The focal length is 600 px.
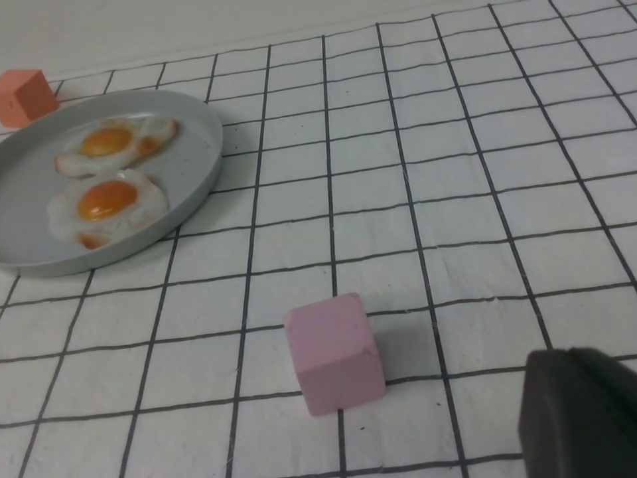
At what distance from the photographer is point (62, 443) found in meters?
0.276

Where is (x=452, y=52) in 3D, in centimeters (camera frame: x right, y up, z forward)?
(10.4, 14.4, 46.8)

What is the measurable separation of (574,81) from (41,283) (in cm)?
36.6

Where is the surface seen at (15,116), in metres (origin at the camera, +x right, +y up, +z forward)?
(-0.245, 0.099, 0.494)

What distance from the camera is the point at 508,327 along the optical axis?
27.6 centimetres

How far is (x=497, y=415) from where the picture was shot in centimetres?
24.6

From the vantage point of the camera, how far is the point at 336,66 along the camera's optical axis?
1.590ft

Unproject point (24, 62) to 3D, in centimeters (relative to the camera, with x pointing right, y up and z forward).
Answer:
(-27.1, 16.3, 56.5)

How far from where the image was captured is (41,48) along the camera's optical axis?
1.823 feet

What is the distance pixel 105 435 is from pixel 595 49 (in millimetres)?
406

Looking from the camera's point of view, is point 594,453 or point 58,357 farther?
point 58,357

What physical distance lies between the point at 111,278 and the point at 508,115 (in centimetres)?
27.0

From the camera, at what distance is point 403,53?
482 millimetres

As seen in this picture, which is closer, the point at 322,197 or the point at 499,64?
the point at 322,197

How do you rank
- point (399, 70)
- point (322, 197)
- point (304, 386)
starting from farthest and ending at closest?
point (399, 70) > point (322, 197) > point (304, 386)

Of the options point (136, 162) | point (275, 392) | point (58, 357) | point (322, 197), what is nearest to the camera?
point (275, 392)

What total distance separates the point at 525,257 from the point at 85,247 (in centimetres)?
25.4

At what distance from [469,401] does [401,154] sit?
7.18 inches

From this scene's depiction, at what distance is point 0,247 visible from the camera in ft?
1.249

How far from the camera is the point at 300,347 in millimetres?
245

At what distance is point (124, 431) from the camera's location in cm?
27.5

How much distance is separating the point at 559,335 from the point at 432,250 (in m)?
0.079
